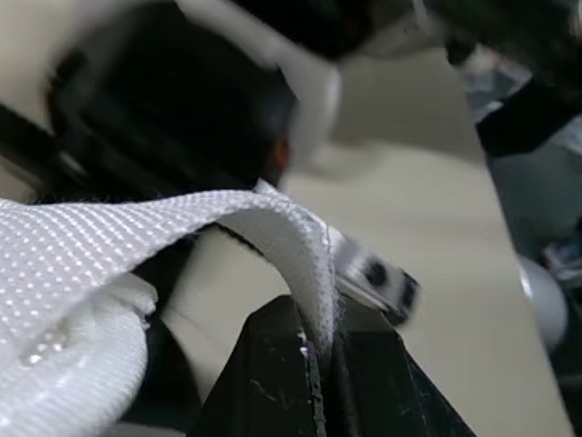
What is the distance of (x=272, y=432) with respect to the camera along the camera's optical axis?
62mm

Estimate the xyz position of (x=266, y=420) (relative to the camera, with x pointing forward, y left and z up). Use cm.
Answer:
(6.3, 0.3, -2.1)

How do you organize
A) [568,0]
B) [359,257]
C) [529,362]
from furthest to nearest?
[529,362], [359,257], [568,0]

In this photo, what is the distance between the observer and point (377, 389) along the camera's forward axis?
0.224 feet

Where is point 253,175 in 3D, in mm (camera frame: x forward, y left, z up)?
(119, 7, 8)

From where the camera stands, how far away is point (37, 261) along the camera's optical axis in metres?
0.069

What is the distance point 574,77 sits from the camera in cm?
9.8

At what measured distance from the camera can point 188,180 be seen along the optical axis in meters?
0.114

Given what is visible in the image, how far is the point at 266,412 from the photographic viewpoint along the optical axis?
64 mm

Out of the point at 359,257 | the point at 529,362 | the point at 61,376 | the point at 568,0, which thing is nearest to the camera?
the point at 61,376

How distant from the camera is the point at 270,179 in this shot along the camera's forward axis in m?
0.127

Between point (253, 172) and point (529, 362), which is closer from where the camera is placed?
point (253, 172)

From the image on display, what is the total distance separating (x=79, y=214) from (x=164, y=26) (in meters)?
0.058

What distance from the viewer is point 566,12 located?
0.094 meters

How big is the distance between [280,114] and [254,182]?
0.052 ft

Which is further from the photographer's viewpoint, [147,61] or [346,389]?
[147,61]

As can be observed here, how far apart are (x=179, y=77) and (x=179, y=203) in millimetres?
48

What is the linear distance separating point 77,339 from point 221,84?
0.066 meters

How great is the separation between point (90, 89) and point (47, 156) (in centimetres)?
3.2

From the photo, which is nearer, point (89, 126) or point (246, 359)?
point (246, 359)

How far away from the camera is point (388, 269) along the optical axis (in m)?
0.137

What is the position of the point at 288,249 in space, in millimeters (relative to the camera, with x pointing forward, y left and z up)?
(84, 0, -4)
